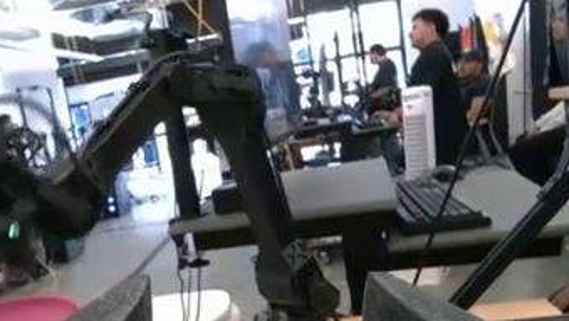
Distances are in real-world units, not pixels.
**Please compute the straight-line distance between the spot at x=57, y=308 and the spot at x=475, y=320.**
44 centimeters

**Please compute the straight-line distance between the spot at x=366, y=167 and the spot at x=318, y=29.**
374 centimeters

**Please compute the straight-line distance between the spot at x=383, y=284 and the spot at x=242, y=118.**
53 centimeters

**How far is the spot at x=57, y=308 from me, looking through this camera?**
45 centimeters

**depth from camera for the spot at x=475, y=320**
9 centimeters

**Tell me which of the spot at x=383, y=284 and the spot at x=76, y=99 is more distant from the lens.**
the spot at x=76, y=99

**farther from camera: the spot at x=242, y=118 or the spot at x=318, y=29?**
the spot at x=318, y=29

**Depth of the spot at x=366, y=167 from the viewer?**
143 centimeters

